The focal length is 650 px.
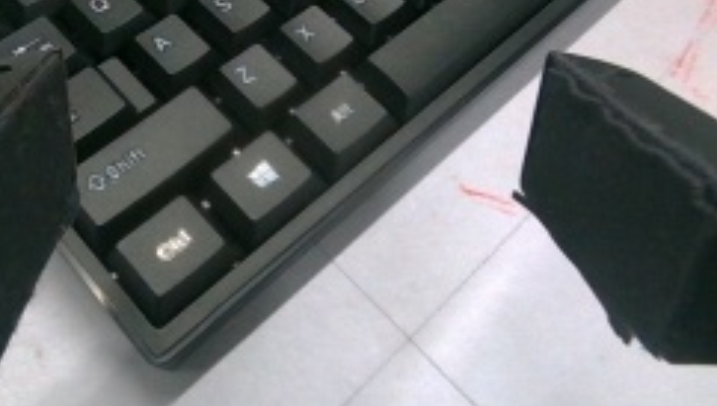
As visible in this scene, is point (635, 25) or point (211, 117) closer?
point (211, 117)

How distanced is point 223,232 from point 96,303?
3.2 cm

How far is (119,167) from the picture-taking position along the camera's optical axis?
0.127 m

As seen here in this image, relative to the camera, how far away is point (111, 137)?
133 millimetres

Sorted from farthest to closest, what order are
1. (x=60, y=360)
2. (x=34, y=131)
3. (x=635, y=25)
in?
1. (x=635, y=25)
2. (x=60, y=360)
3. (x=34, y=131)

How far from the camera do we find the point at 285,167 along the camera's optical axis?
0.135 m

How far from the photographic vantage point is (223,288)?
0.410 ft

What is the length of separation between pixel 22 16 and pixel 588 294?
0.146 m

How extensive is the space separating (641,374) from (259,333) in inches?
3.20

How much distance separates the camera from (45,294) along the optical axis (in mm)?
130

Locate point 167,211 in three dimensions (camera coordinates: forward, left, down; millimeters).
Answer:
(126, 39, 2)

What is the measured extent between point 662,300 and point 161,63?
10.6cm

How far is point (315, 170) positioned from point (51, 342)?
6.6 centimetres

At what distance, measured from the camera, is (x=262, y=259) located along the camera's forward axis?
12.9cm

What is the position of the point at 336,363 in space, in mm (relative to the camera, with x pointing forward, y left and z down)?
(137, 5, 33)

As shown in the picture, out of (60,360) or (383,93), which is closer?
(60,360)

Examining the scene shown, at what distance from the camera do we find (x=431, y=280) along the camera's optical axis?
150 millimetres

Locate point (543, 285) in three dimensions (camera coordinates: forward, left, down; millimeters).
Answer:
(154, -41, 18)

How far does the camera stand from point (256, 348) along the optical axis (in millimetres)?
135

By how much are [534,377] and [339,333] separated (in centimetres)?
4.2

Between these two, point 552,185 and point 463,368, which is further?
point 463,368

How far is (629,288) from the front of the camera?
0.087m

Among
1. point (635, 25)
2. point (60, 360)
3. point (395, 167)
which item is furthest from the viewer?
point (635, 25)
